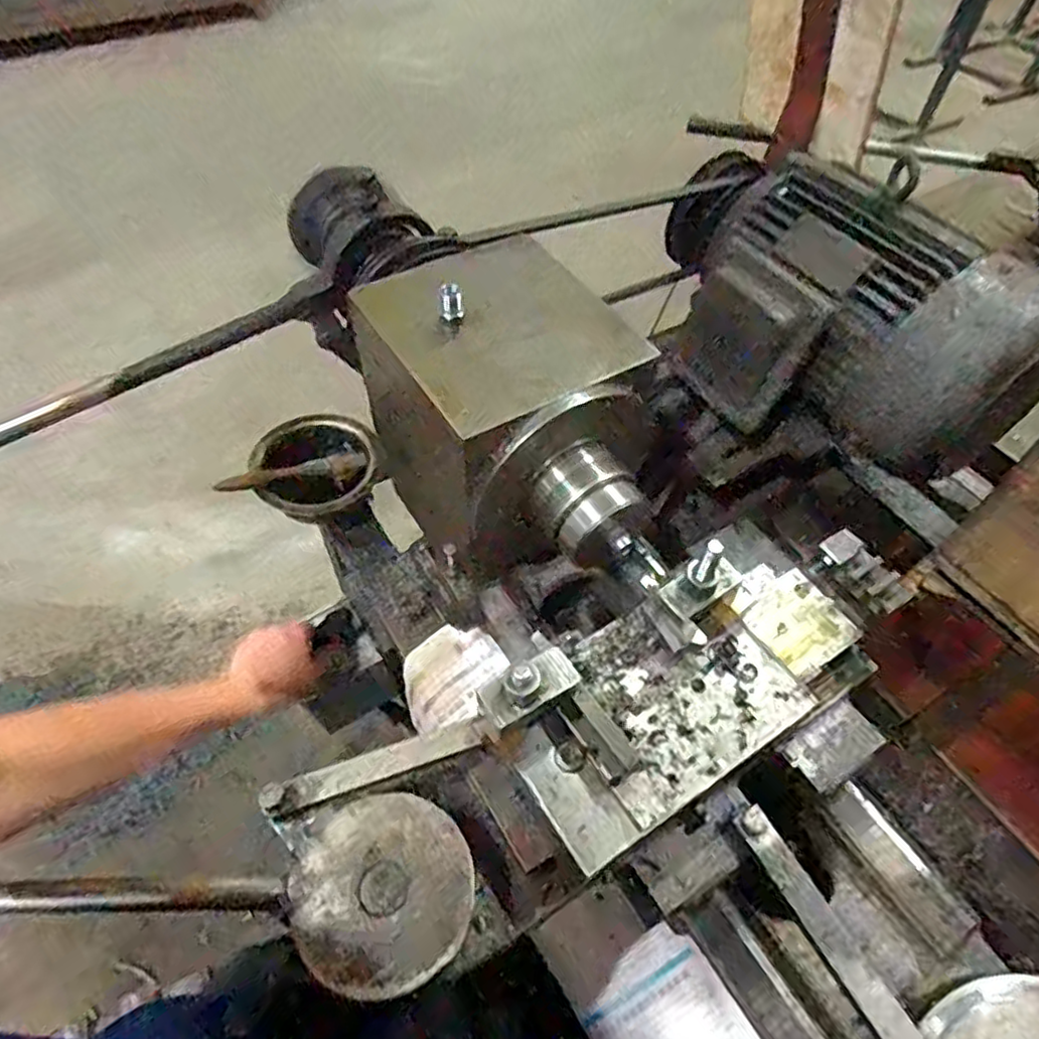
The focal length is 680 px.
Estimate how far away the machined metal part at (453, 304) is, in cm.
44.0
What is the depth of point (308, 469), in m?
0.679
